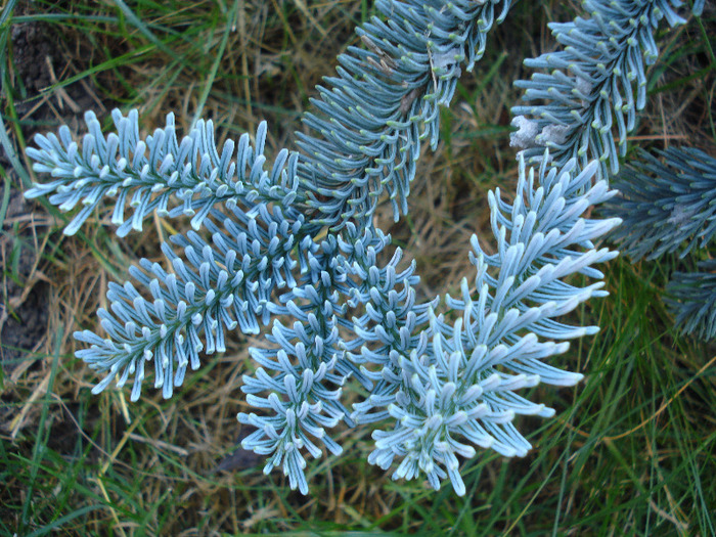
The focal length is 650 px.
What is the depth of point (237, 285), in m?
0.253
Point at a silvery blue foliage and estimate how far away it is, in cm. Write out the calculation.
Position in the image: (495, 333)
Endpoints: (406, 478), (596, 165)
Size in the image = √((596 - 406)² + (478 - 165)²) = 366 px
Actual size ≈ 12.0 cm
Depth = focal length · actual size / size in the image = 650 · 12.0 / 366 = 21.3 cm
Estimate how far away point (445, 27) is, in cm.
25.3
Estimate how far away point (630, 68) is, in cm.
23.6
